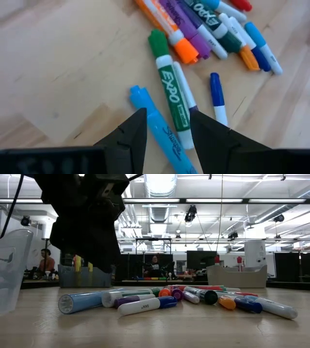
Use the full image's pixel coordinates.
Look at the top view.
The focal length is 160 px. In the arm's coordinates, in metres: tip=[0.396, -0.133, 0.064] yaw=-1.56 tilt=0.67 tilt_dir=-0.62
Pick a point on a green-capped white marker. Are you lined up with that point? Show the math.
Green-capped white marker: pixel (170, 94)
Where the gripper would land, going straight down: (152, 115)
Offset right in the picture ≈ 0.018 m
Offset up in the picture ≈ 0.020 m
Picture right, in the arm's axes = (cos(yaw), sin(yaw)) = (cos(-1.56), sin(-1.56)) = (0.011, -1.000)
Picture up, in the arm's axes = (-sin(yaw), cos(yaw)) = (1.000, 0.011)
Move = offset right × picture right + offset up × picture up = 0.018 × (0.011, -1.000) + 0.020 × (1.000, 0.011) = (0.020, -0.018) m
New position = tip + move = (0.396, -0.133) + (0.020, -0.018) = (0.416, -0.151) m
Distance to move = √(0.020² + (-0.018)²) = 0.027 m
Lined up (within 0.02 m)? 0.027 ≥ 0.02, so no
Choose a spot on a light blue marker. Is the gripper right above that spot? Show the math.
Light blue marker: pixel (157, 126)
Where the gripper would land, going straight down: (152, 115)
Offset right in the picture ≈ 0.005 m
Offset up in the picture ≈ -0.009 m
Picture right, in the arm's axes = (cos(yaw), sin(yaw)) = (cos(-1.56), sin(-1.56)) = (0.011, -1.000)
Picture up, in the arm's axes = (-sin(yaw), cos(yaw)) = (1.000, 0.011)
Move = offset right × picture right + offset up × picture up = 0.005 × (0.011, -1.000) + (-0.009) × (1.000, 0.011) = (-0.009, -0.005) m
New position = tip + move = (0.396, -0.133) + (-0.009, -0.005) = (0.387, -0.138) m
Distance to move = √((-0.009)² + (-0.005)²) = 0.010 m
Lined up (within 0.02 m)? 0.010 < 0.02, so yes
